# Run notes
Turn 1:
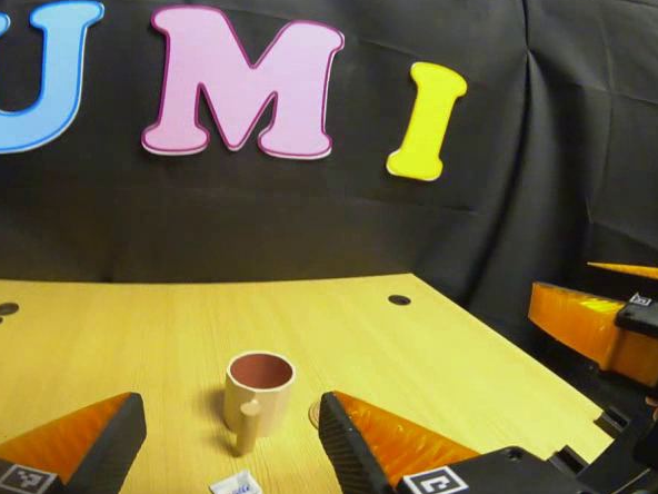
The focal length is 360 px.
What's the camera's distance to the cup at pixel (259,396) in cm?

32.0 cm

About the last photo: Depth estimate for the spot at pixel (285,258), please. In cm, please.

77.2 cm

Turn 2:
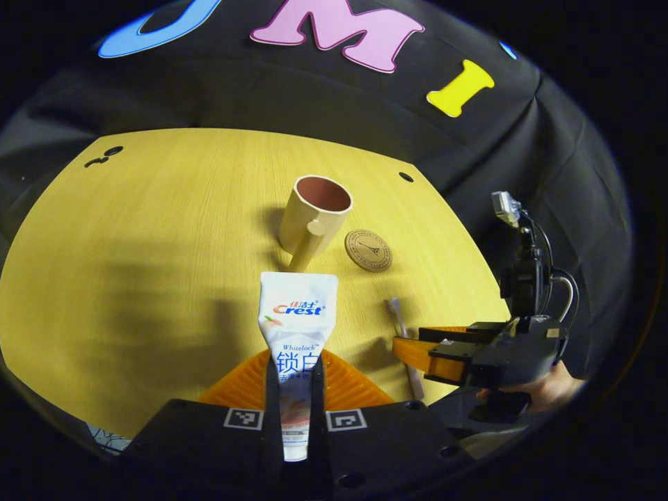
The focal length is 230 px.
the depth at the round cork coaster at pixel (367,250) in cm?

37.3 cm

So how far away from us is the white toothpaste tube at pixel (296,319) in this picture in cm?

12.4 cm

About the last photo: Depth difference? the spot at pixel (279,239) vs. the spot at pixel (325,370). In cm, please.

20.1 cm

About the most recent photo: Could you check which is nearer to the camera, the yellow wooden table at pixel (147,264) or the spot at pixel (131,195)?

The yellow wooden table at pixel (147,264)

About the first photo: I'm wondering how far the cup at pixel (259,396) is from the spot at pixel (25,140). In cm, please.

60.0 cm

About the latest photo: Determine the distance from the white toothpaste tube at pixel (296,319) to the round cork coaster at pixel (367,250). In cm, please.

26.5 cm

